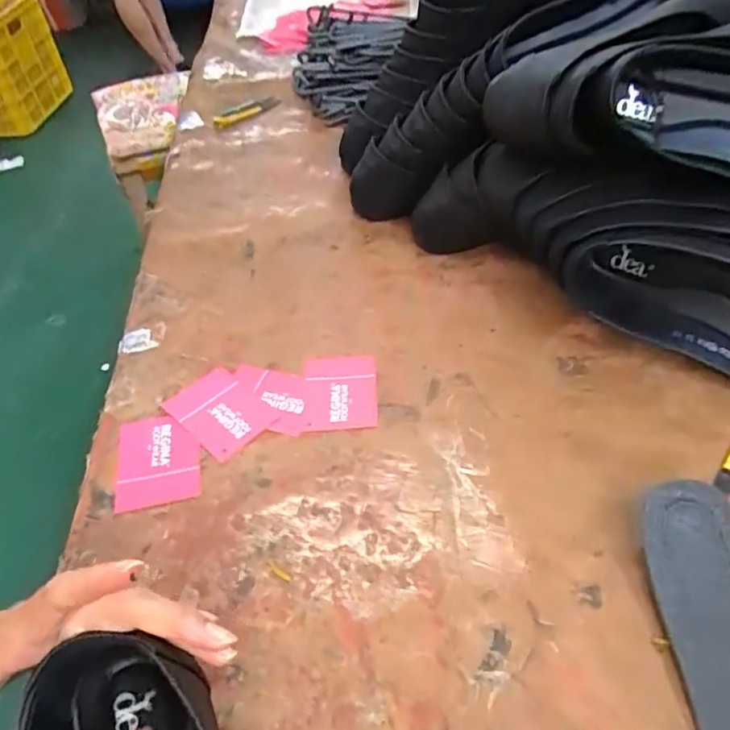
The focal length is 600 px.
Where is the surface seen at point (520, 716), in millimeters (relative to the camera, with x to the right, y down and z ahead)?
(77, 174, 300)

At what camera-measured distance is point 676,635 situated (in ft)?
1.024

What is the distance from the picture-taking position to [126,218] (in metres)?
2.027

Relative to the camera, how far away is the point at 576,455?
406mm

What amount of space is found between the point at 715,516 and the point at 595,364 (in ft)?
0.488

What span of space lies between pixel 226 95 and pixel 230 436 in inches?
22.88

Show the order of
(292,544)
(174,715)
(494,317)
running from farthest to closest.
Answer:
(494,317), (292,544), (174,715)

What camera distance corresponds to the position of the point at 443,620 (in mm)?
335

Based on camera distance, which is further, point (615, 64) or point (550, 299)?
point (550, 299)

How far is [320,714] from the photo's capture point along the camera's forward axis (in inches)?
12.05

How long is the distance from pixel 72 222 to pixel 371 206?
1.779m

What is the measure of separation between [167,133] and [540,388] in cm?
103.4

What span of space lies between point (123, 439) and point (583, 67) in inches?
16.07

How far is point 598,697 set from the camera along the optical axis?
0.303 metres

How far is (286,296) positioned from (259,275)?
47 millimetres

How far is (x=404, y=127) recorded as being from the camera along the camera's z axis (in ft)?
1.840

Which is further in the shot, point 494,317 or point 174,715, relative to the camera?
point 494,317

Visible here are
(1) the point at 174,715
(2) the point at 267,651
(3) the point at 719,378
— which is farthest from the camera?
(3) the point at 719,378

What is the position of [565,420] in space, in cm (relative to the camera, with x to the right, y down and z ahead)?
(14.1, 3.9, 42.4)

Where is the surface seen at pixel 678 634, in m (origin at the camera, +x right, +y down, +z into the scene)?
(0.162, 0.139, 0.312)

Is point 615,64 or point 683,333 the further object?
point 683,333

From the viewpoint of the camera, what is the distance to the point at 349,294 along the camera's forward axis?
545 mm

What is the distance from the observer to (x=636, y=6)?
1.662 feet
